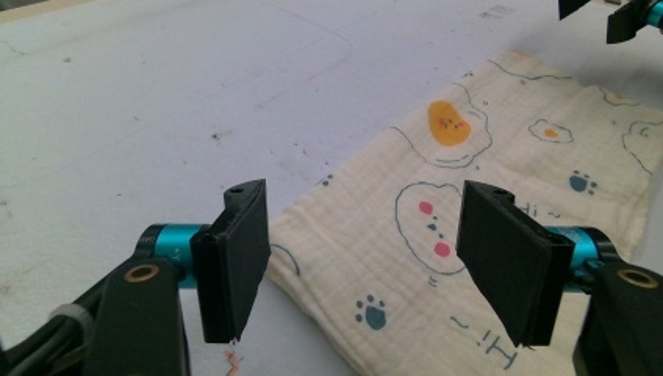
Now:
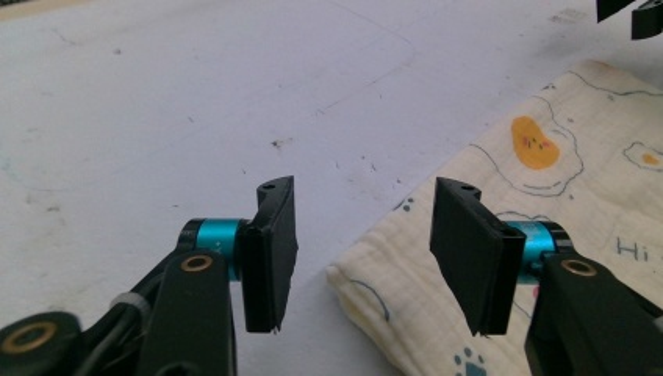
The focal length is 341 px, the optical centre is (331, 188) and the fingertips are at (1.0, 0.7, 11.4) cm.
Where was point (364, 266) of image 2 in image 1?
[281, 232]
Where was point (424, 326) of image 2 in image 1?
[331, 278]
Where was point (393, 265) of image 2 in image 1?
[308, 231]
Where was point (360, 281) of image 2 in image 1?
[276, 244]
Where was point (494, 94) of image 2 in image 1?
[422, 84]
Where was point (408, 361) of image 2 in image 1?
[316, 307]
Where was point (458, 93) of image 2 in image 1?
[388, 84]
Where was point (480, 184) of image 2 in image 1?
[396, 160]
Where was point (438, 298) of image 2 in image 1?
[347, 256]
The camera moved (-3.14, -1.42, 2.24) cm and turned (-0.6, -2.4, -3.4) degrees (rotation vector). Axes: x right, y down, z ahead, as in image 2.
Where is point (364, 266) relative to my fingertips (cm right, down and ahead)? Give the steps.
Match in image 1: (281, 232)
Lens distortion: small
With the camera's turn undone = (281, 232) rotated by (0.6, 2.4, 3.4) degrees = (293, 226)
Parallax in x = 293 - 364 = -71 px
Pixels from centre = 293 - 331 = -38 px
Depth = (focal length × move right - pixels from centre × move ahead) / parallax = (341 × (-3.14) - (-38) × 2.24) / (-71) = (-1070.74 - (-85.12)) / (-71) = -985.62 / (-71) = 13.9 cm
Right of the camera = (x - centre x) × depth / focal length = (364 - 331) × 13.9 / 341 = 1.3 cm
Down from the camera = (y - centre y) × depth / focal length = (266 - 188) × 13.9 / 341 = 3.2 cm
Offset = (right, down, depth) - fingertips = (1.3, 3.2, 13.9) - (1.0, 0.7, 11.4) = (0.3, 2.5, 2.5) cm
Between the fingers? no
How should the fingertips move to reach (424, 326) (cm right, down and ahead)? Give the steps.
Match in image 1: (331, 278)
Lens distortion: small
With the camera's turn undone = (331, 278) rotated by (0.6, 2.4, 3.4) degrees = (340, 275)
Parallax in x = 340 - 424 = -84 px
Pixels from centre = 340 - 331 = 9 px
Depth = (focal length × move right - pixels from centre × move ahead) / parallax = (341 × (-3.14) - 9 × 2.24) / (-84) = (-1070.74 - 20.16) / (-84) = -1090.9 / (-84) = 13.0 cm
Right of the camera = (x - centre x) × depth / focal length = (424 - 331) × 13.0 / 341 = 3.5 cm
Down from the camera = (y - centre y) × depth / focal length = (326 - 188) × 13.0 / 341 = 5.3 cm
Offset = (right, down, depth) - fingertips = (3.5, 5.3, 13.0) - (1.0, 0.7, 11.4) = (2.5, 4.6, 1.6) cm
Between the fingers? no
